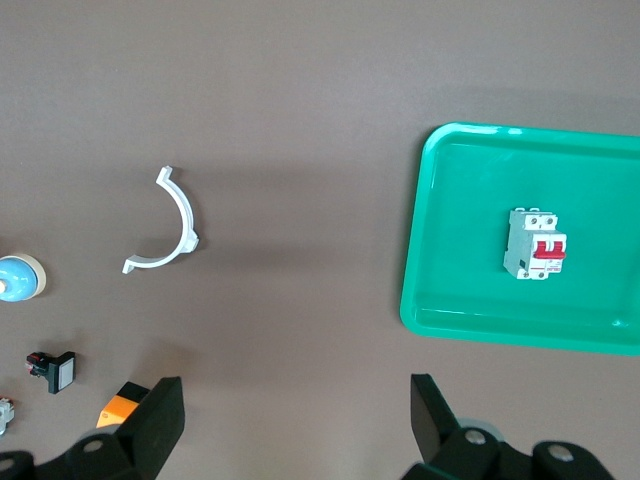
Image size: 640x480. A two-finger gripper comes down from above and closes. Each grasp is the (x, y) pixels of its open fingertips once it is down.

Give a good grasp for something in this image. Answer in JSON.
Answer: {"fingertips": [[177, 234], [205, 248]]}

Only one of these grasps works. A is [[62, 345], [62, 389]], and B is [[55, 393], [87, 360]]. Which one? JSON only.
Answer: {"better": "A", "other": "slips"}

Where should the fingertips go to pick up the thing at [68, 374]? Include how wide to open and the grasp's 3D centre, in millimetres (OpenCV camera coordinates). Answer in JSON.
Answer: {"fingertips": [[42, 382], [75, 349]], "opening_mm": 83, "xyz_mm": [-383, 182, 557]}

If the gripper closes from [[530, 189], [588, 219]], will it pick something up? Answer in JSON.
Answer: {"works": false, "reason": "misses"}

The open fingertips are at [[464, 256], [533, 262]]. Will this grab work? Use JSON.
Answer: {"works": false, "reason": "finger_hits_object"}

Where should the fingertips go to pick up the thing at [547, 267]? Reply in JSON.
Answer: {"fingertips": [[500, 246], [571, 248]]}

